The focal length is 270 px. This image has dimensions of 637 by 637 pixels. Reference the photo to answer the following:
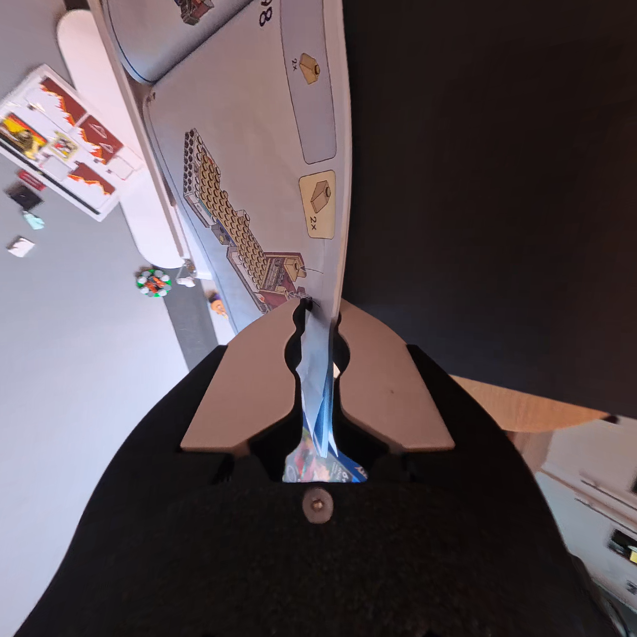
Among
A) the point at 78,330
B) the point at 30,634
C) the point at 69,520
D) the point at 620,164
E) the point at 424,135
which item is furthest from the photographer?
the point at 69,520

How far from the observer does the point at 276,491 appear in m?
0.05

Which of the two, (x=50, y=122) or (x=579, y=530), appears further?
(x=579, y=530)

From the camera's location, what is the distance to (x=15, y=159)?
0.23 m

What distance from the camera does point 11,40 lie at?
0.22m

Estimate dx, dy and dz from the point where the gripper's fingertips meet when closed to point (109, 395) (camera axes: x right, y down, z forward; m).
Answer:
(-0.246, 0.099, 0.171)

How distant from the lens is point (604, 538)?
11.882 ft

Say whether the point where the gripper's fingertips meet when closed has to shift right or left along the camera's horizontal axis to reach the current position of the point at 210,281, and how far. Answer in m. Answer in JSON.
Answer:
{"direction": "left", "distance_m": 0.141}

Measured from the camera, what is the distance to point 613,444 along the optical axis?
337.7cm

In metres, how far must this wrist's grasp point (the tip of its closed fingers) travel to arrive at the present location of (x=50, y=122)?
0.30

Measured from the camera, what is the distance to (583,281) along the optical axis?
79 mm

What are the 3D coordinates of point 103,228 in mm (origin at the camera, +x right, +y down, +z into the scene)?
(-223, -94, 277)

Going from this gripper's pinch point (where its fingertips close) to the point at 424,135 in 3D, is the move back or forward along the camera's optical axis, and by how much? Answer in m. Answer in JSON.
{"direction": "back", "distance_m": 0.057}

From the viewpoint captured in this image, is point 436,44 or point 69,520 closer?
point 436,44

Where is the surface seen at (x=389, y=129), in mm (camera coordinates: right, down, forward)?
(25, -65, 92)

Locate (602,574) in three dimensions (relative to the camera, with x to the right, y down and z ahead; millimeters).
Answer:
(3931, 3545, 3701)

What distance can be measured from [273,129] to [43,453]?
405 millimetres

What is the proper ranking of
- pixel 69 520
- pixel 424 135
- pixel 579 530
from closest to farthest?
pixel 424 135
pixel 69 520
pixel 579 530

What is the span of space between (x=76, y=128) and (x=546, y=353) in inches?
15.31

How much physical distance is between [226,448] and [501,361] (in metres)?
0.10

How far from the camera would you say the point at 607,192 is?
0.226 feet

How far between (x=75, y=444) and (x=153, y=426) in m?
0.36

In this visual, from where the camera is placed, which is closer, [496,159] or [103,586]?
[103,586]

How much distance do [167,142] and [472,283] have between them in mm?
171

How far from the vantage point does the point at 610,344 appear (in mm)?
81

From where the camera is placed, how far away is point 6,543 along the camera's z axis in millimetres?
292

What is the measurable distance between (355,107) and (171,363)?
349 mm
